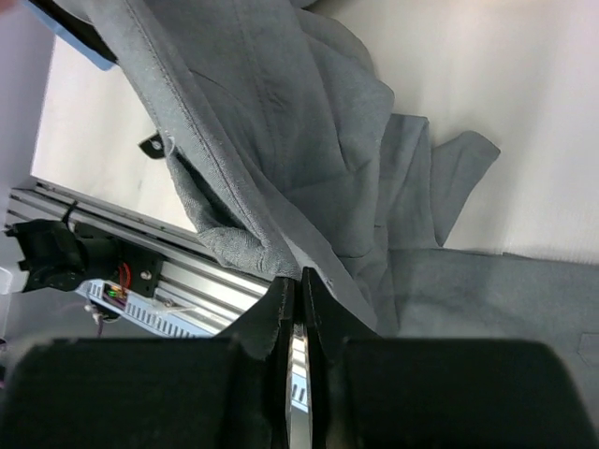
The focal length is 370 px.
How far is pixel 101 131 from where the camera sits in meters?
0.60

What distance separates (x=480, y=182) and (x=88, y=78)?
63.8cm

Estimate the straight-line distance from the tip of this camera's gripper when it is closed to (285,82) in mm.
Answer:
192

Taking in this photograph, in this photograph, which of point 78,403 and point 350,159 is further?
point 350,159

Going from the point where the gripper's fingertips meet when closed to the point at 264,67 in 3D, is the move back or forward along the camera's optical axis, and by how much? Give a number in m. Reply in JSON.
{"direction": "forward", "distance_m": 0.120}

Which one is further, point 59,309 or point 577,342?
point 59,309

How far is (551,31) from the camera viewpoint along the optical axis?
351 millimetres

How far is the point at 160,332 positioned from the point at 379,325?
0.33 metres

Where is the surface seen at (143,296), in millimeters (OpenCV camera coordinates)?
(-239, 101, 547)

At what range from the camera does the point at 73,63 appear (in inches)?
25.10

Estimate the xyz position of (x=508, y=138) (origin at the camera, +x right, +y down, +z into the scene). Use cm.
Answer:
(20.6, -9.0, 36.4)

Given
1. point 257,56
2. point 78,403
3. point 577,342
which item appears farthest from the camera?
point 577,342

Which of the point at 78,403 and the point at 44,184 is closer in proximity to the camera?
the point at 78,403

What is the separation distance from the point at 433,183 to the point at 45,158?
0.68m

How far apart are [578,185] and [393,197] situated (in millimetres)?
170

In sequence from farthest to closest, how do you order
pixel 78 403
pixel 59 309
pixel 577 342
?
pixel 59 309 → pixel 577 342 → pixel 78 403

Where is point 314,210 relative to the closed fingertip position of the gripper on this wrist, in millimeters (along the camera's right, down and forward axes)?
(13, -36, 193)

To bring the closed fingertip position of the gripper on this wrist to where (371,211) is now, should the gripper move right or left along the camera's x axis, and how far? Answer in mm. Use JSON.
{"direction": "right", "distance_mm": 67}

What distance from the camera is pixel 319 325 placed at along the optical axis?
0.283ft

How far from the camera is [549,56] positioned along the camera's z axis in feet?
1.15

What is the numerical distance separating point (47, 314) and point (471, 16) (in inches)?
31.03

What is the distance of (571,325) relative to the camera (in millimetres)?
338

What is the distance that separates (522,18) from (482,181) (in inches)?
6.52

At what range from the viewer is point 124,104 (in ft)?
1.92

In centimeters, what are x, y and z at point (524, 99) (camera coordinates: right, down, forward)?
(21.9, -12.8, 35.9)

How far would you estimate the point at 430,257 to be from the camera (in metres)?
0.38

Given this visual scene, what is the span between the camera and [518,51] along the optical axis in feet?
1.19
